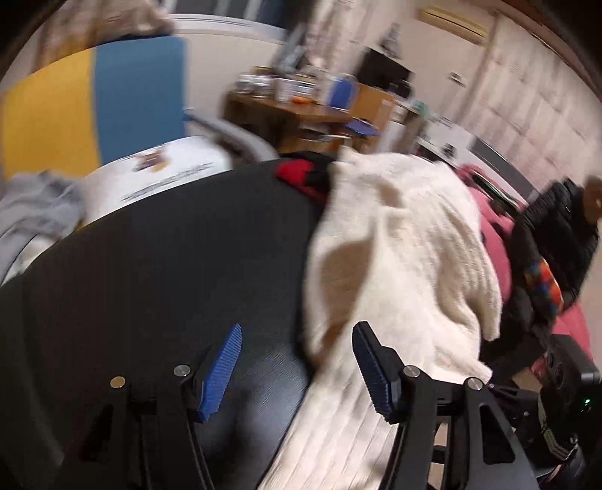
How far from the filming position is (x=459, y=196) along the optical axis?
0.340 meters

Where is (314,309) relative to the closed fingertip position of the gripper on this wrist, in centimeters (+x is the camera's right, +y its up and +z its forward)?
(2.1, -1.7, 12.6)

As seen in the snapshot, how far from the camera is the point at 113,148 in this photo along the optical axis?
1.710ft

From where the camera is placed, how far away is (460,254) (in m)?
0.300

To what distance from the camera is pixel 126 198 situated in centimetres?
44.5

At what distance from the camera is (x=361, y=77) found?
1575 millimetres

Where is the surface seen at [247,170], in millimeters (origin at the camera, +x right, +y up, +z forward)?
(-100, 192, 443)

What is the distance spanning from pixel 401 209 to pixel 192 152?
591mm

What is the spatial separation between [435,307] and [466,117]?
111.42 inches

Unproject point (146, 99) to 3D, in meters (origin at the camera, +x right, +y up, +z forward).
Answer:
(-0.512, 0.560, 0.514)

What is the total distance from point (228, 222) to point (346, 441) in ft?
1.045

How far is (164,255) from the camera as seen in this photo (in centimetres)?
26.5

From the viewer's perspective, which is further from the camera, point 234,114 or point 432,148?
point 432,148

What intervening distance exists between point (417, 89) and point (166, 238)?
289.4cm

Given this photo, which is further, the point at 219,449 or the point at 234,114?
the point at 234,114

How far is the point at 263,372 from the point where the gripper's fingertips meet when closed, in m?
0.109

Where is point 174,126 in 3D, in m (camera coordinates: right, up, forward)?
(-0.453, 0.510, 0.661)

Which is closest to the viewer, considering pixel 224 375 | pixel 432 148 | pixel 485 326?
pixel 224 375

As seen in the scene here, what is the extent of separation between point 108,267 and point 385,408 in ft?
1.062

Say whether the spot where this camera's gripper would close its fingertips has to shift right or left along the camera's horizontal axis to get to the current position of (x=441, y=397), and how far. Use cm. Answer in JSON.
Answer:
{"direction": "right", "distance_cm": 5.0}

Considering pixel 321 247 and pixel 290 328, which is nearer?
pixel 290 328

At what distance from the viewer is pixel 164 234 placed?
11.30 inches

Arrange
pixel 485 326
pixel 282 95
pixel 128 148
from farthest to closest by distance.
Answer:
pixel 282 95
pixel 128 148
pixel 485 326

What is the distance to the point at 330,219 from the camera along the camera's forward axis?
0.332 meters

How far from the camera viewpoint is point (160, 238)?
0.919ft

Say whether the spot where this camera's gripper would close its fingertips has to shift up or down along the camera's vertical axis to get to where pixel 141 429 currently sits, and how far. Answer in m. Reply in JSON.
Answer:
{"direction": "down", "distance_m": 0.020}
